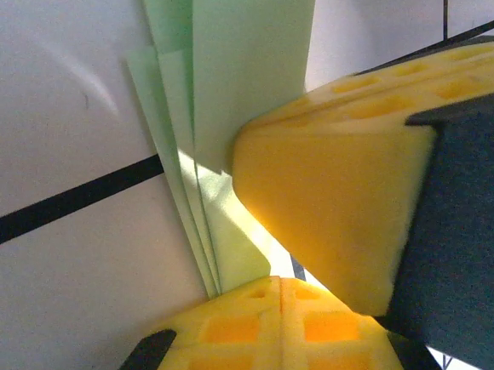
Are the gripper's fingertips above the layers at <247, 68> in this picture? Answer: no
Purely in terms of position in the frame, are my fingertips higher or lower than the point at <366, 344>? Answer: higher
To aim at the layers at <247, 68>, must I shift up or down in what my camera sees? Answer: up
